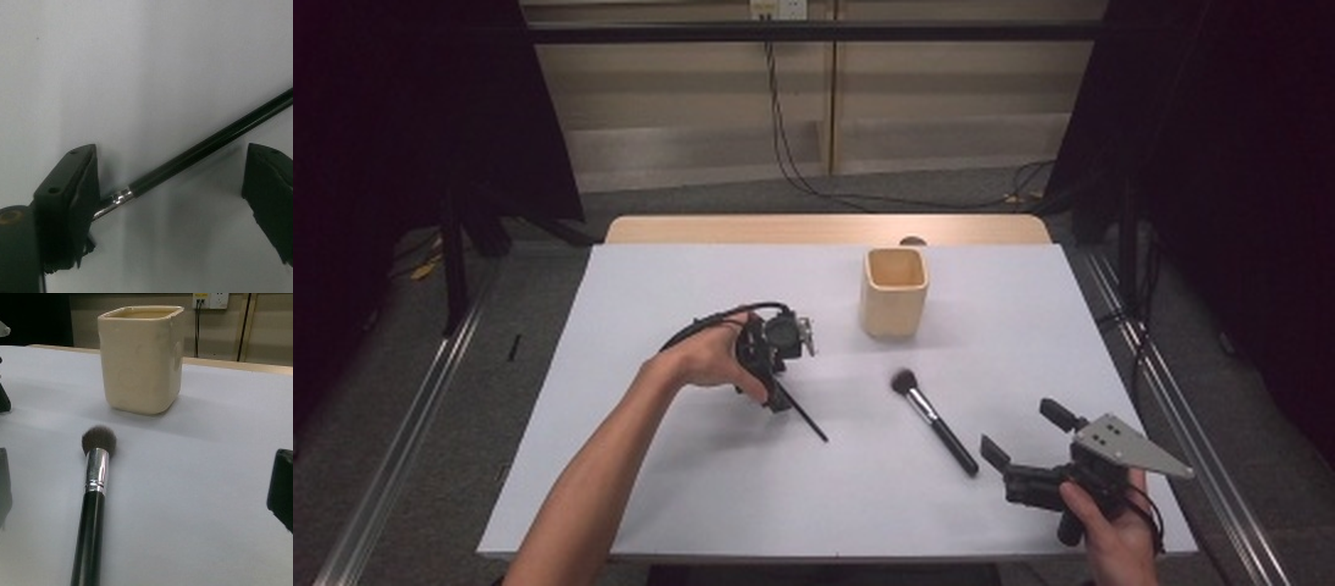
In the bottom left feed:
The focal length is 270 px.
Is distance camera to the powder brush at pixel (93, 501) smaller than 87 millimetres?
No

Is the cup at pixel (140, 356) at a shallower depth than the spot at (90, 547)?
No

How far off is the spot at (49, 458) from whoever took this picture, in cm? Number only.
25.3

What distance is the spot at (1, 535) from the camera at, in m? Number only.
0.180

